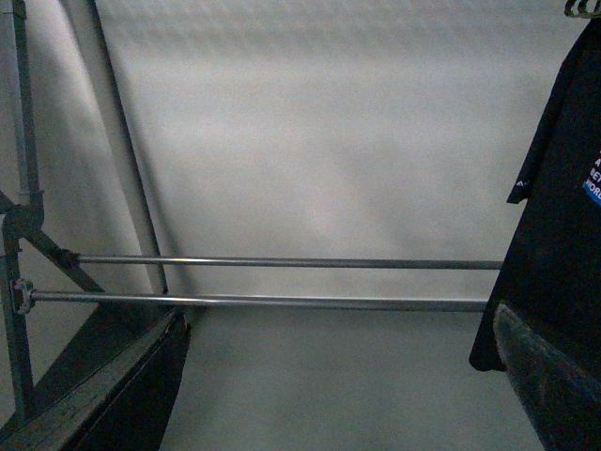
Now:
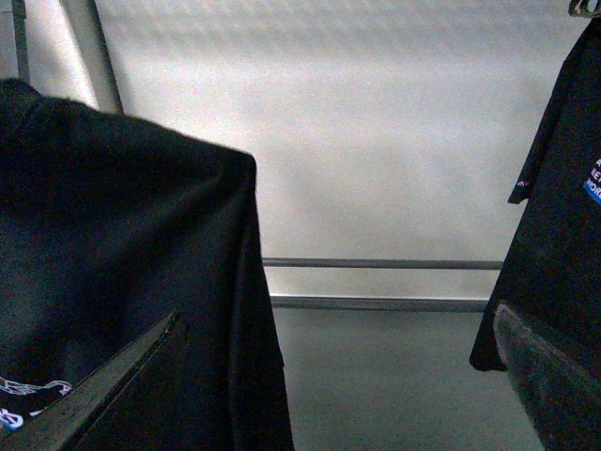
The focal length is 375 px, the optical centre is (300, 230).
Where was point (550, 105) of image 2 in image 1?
[549, 105]
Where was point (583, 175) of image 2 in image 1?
[582, 175]
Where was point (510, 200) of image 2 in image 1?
[509, 200]
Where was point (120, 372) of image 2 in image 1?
on the gripper
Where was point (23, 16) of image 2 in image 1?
[24, 17]
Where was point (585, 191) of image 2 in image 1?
[584, 191]
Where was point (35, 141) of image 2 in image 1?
moved
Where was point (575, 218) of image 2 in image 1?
[574, 218]
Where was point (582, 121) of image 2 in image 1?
[581, 121]
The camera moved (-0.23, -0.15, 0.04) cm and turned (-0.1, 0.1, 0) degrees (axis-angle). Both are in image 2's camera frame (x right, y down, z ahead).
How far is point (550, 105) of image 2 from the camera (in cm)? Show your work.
In image 1: (549, 105)
Lens distortion: small
Corrected for the turn = (549, 105) rotated by (0.1, -0.1, 0) degrees = (548, 104)
Parallax in x = 548 - 550 = -2 px, too small to triangulate
Estimated depth ≈ 60.8 cm
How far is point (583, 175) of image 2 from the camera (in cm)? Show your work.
In image 1: (582, 175)
Lens distortion: small
Corrected for the turn = (582, 175) rotated by (0.1, -0.1, 0) degrees = (581, 174)
Parallax in x = 581 - 583 = -2 px, too small to triangulate
Estimated depth ≈ 60.9 cm
